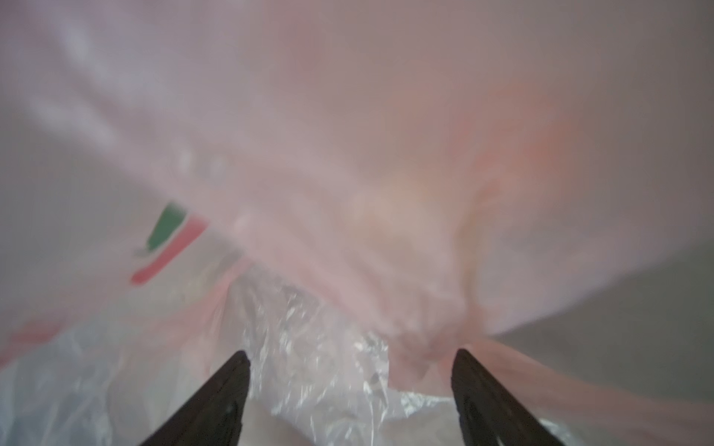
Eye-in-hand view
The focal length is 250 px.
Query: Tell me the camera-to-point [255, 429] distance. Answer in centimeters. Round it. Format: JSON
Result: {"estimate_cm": 20}
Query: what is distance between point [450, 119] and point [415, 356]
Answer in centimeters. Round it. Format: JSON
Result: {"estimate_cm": 14}
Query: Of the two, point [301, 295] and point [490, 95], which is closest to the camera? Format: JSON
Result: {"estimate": "point [490, 95]"}
